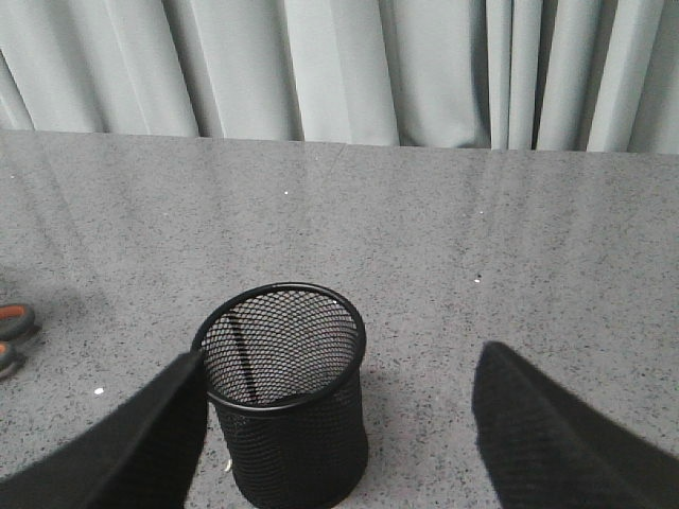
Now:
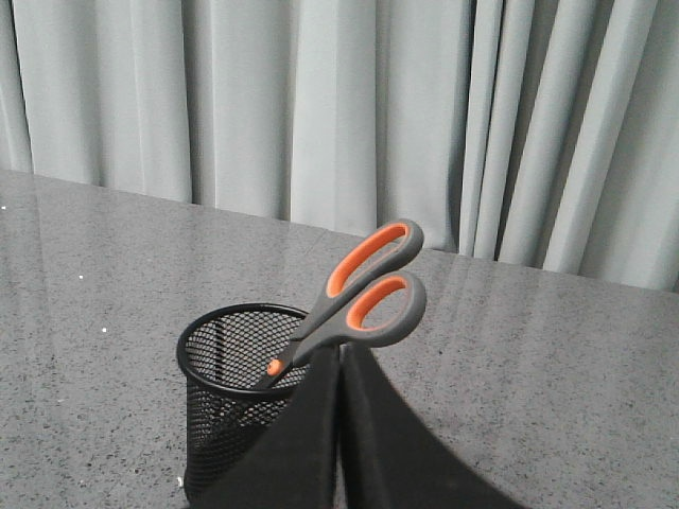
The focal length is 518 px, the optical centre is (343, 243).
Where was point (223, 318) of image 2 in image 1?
[235, 309]
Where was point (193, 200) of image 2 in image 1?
[201, 133]
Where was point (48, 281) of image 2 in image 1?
[69, 257]
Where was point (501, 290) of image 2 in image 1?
[541, 186]
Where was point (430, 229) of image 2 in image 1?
[457, 124]
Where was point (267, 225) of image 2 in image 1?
[281, 149]
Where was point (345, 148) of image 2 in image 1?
[349, 51]
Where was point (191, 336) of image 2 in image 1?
[204, 340]
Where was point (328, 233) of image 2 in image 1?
[346, 149]
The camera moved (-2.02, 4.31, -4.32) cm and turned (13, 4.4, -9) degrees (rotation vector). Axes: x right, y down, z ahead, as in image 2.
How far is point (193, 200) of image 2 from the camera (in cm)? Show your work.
In image 1: (201, 133)
Lens distortion: small
Corrected for the turn = (201, 133) rotated by (-13, -4.4, 9) degrees = (172, 227)
Disparity in y = 227 − 200 = 27 px
Pixels from centre = 227 − 243 = -16 px
Depth = (focal length × move down − pixels from centre × move ahead) / disparity = (518 × 4.31 − (-16) × (-4.32)) / 27 = (2232.58 − 69.12) / 27 = 2163.46 / 27 = 80.1 cm
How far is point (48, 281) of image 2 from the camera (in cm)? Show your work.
In image 1: (69, 257)
Lens distortion: small
Corrected for the turn = (69, 257) rotated by (-13, -4.4, 9) degrees = (0, 330)
Disparity in y = 330 − 281 = 49 px
Pixels from centre = 330 − 243 = 87 px
Depth = (focal length × move down − pixels from centre × move ahead) / disparity = (518 × 4.31 − 87 × (-4.32)) / 49 = (2232.58 − (-375.84)) / 49 = 2608.42 / 49 = 53.2 cm
